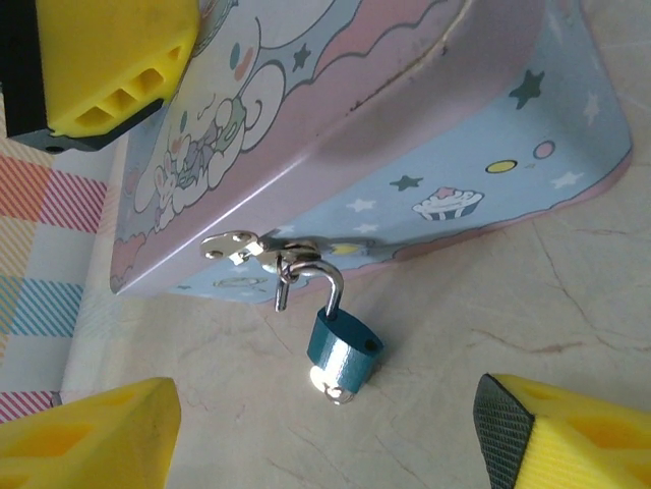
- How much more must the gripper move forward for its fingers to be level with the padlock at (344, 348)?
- 3.5 cm
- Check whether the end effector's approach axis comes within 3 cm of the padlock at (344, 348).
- yep
